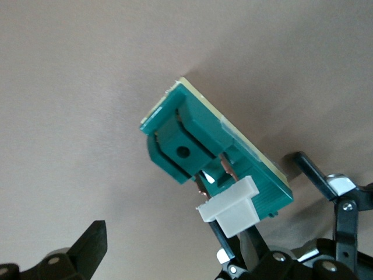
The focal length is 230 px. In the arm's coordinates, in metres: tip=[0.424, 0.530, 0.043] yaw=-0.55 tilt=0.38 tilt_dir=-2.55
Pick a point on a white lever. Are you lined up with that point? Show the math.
White lever: pixel (229, 204)
Spot straight below the gripper: (183, 185)
Offset right in the picture: about 0.039 m
Offset up in the picture: about 0.026 m, ignoring height (the point only appears below the landing spot because of the viewpoint)
Picture right, in the arm's axes = (cos(yaw), sin(yaw)) = (cos(-0.55), sin(-0.55)) = (0.853, -0.523)
Picture up, in the arm's axes = (-sin(yaw), cos(yaw)) = (0.523, 0.853)
Move = offset right * picture right + offset up * picture up = 0.039 * (0.853, -0.523) + 0.026 * (0.523, 0.853) = (0.047, 0.002) m
Goal = tip + move = (0.424, 0.530) + (0.047, 0.002) = (0.471, 0.532) m
Distance to move = sqrt(0.047^2 + 0.002^2) = 0.047 m
Lined up (within 0.02 m)? 0.047 >= 0.02, so no
